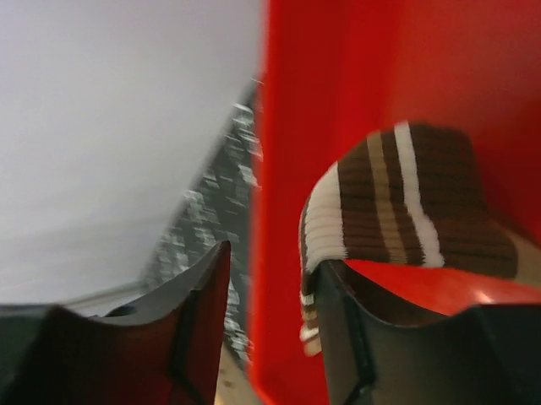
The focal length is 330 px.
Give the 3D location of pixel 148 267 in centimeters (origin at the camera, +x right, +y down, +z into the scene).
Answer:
(-33.7, 16.4, 88.6)

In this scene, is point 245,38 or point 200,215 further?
point 200,215

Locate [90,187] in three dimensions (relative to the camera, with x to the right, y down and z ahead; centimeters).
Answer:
(-26.4, -2.6, 47.2)

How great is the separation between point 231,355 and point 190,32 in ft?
1.553

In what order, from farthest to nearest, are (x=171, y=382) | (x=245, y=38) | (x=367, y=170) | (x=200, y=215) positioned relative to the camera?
(x=200, y=215) → (x=245, y=38) → (x=367, y=170) → (x=171, y=382)

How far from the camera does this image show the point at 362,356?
0.215 ft

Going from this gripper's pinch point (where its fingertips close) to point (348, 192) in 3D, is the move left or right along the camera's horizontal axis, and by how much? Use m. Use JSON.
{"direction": "right", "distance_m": 0.032}

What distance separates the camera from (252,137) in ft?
1.455

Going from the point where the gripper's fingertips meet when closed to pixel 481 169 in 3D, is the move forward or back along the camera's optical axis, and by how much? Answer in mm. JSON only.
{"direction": "forward", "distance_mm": 68}

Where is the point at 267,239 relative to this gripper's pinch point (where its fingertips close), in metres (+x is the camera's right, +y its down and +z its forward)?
(-0.004, 0.009, 0.134)

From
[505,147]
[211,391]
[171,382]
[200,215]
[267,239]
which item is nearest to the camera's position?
[171,382]

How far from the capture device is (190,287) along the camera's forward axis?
92 mm

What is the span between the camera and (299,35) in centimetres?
25.1

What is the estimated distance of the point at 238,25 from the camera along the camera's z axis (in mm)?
325

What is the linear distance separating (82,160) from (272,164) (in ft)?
0.926

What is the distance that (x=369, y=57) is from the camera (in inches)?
10.65

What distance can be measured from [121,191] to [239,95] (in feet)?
0.803

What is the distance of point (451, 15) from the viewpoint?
0.729 feet

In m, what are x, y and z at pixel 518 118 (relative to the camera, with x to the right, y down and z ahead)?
(0.149, -0.053, 0.199)

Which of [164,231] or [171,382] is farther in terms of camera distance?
[164,231]

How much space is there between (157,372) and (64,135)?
39.1 centimetres

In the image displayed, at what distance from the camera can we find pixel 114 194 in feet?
1.674

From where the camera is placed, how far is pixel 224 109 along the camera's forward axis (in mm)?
429

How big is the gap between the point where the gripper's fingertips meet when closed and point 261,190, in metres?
0.121

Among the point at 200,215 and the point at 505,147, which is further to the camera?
the point at 200,215

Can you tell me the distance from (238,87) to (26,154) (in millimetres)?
255

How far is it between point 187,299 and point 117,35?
0.293 m
